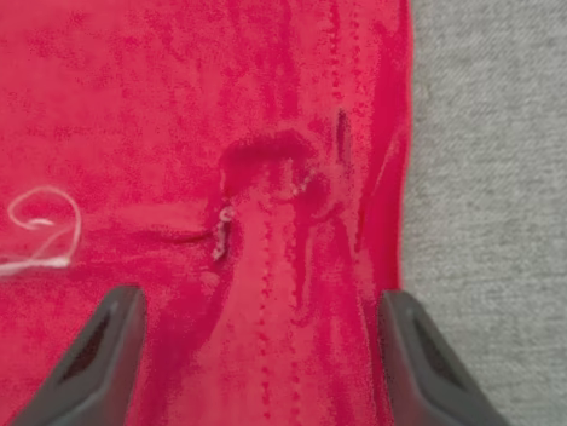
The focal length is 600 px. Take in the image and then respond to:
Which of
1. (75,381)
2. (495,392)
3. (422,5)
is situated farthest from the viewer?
(422,5)

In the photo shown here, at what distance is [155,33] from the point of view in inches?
5.40

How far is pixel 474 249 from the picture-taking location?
0.374 ft

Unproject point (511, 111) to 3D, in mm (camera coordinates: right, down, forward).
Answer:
(44, -19, 120)

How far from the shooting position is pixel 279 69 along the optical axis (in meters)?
0.125

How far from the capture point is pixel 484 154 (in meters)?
0.119

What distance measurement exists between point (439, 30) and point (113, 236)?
81 mm

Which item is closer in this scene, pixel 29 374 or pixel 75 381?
pixel 75 381

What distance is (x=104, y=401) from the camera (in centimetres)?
7.9

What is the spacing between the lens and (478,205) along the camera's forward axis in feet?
0.381

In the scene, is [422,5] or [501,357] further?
[422,5]

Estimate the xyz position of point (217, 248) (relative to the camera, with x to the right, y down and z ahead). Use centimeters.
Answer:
(-1.3, 0.7, 11.4)

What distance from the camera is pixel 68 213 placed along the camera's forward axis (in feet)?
0.412

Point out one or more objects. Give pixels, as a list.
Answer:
- loose white thread (22, 269)

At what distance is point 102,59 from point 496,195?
3.60 inches

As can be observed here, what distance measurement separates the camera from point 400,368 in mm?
89

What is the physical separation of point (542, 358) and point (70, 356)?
8.1cm

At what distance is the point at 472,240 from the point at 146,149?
0.227ft
